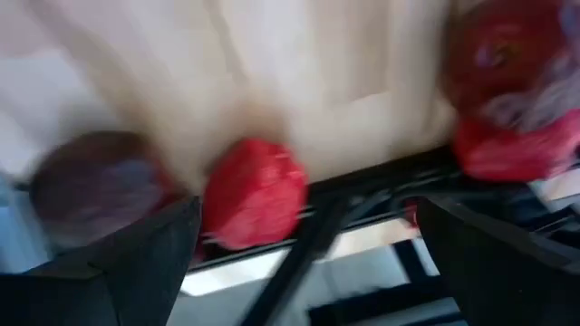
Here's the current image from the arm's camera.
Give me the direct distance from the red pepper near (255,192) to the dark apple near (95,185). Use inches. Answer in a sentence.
The real-world distance between the red pepper near (255,192) and the dark apple near (95,185) is approximately 3.8 in.
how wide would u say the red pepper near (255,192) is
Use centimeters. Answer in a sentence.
The real-world width of the red pepper near (255,192) is close to 7.4 cm.
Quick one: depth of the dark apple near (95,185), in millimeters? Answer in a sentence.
The dark apple near (95,185) sits 175 mm from the camera.
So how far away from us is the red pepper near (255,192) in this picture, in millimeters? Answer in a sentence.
The red pepper near (255,192) is at a depth of 201 mm.
